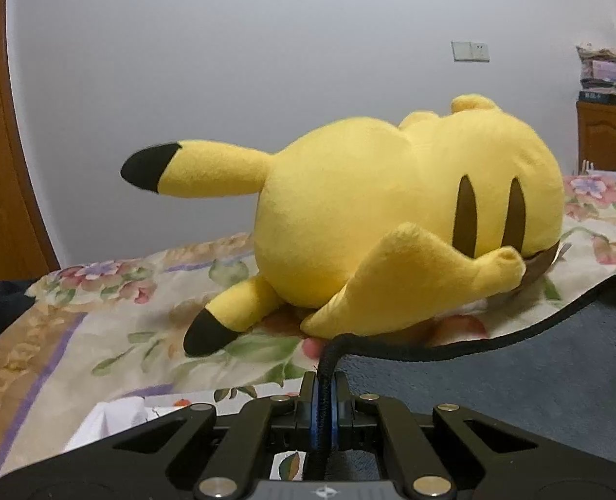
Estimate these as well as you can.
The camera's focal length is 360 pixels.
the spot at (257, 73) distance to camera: 127 cm
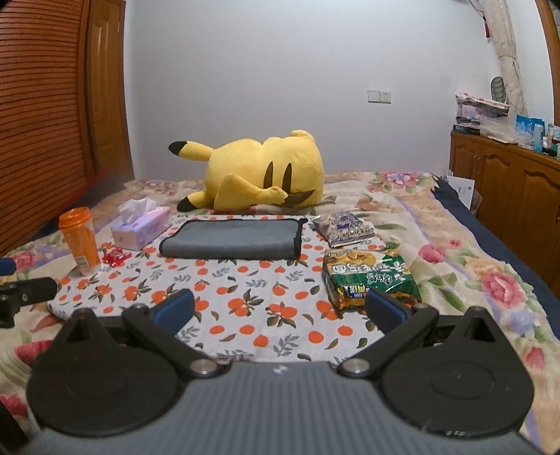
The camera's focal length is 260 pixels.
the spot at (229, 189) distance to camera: 72 cm
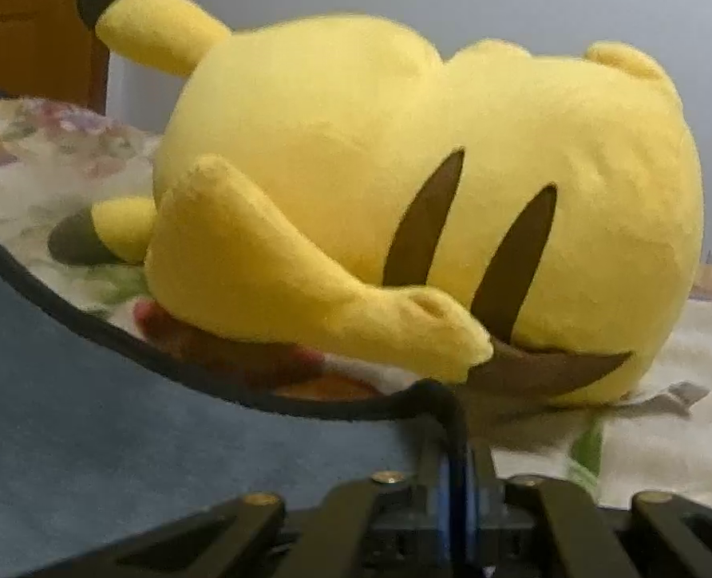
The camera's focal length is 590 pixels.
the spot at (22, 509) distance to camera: 15 cm
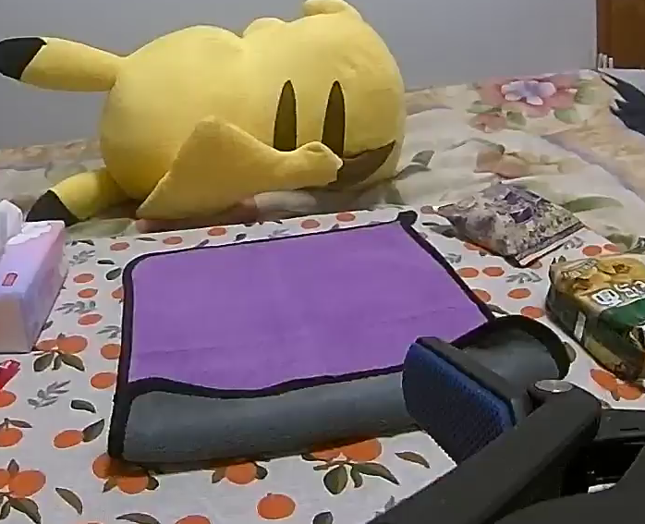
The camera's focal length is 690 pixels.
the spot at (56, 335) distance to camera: 55 cm
